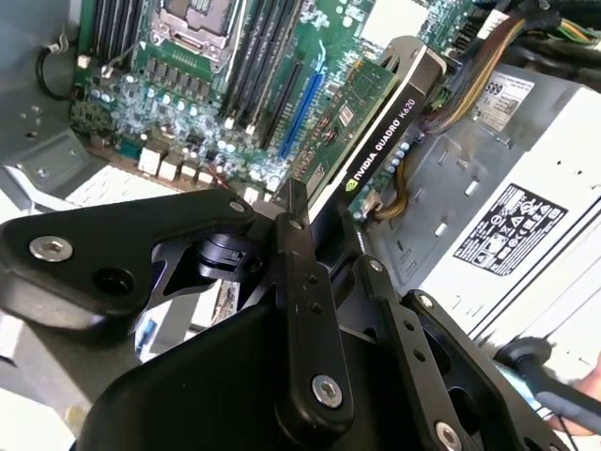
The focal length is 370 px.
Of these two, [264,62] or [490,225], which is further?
[264,62]

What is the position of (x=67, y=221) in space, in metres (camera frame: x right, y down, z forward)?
(-0.046, -0.001, 0.072)

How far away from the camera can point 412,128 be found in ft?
1.156

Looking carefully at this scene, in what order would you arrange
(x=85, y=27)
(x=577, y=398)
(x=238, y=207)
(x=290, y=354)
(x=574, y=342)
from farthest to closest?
1. (x=574, y=342)
2. (x=577, y=398)
3. (x=85, y=27)
4. (x=238, y=207)
5. (x=290, y=354)

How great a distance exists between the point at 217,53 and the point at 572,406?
60.3 cm

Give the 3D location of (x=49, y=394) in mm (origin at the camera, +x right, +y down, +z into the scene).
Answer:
(-41, 28, 61)

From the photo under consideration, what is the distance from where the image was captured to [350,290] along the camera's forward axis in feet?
0.384

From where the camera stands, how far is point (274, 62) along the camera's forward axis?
0.337m

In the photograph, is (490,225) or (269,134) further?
(269,134)

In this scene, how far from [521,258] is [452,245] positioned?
0.178 ft

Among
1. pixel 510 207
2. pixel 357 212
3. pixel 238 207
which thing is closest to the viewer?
pixel 238 207

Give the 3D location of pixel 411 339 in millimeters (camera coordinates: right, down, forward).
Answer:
(26, 27, 86)

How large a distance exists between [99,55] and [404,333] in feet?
1.197

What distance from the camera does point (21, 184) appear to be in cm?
25.4

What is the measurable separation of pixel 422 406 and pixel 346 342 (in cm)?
2.3

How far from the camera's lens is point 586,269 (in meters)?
0.497

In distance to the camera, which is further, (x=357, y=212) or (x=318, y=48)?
(x=357, y=212)

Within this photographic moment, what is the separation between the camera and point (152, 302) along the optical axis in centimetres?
8.9

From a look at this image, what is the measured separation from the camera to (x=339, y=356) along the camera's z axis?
0.072m

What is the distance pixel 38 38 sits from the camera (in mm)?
287

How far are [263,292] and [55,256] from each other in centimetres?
5.0

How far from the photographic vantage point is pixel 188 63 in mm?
338

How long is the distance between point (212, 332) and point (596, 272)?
60.3cm
